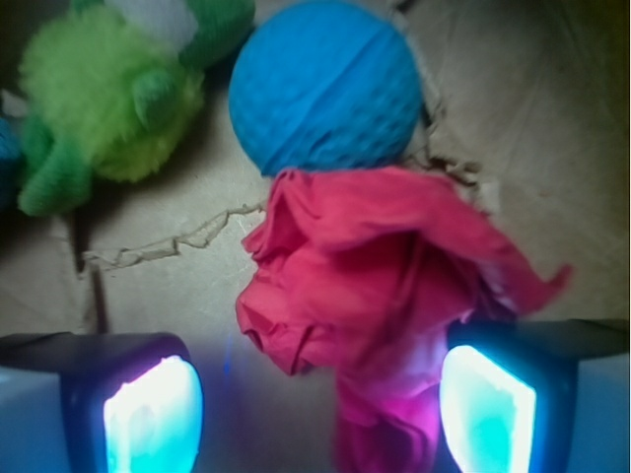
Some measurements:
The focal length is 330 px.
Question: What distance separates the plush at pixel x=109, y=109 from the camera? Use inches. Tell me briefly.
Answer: The plush at pixel x=109, y=109 appears at a camera distance of 2.8 inches.

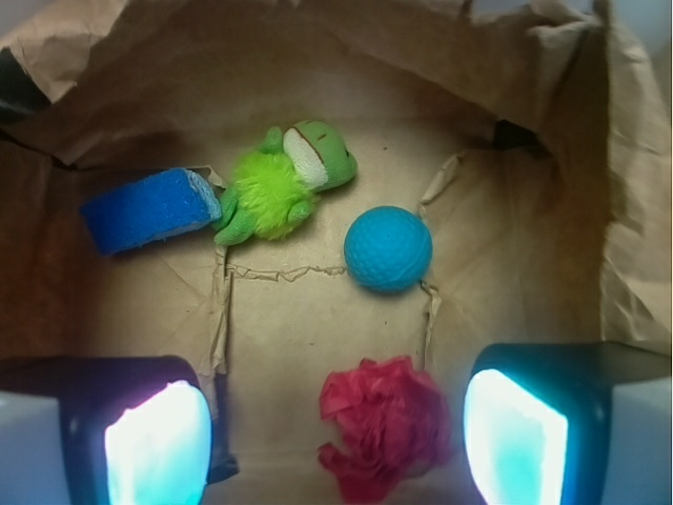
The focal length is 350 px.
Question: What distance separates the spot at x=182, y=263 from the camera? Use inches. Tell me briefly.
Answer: The spot at x=182, y=263 appears at a camera distance of 7.2 inches.

